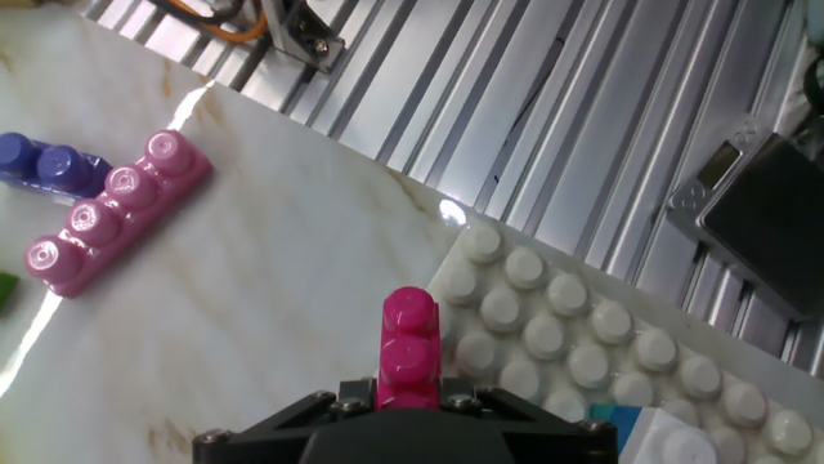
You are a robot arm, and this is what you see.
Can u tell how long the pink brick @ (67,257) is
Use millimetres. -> 119 millimetres
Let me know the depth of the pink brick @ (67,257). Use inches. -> 13.9 inches
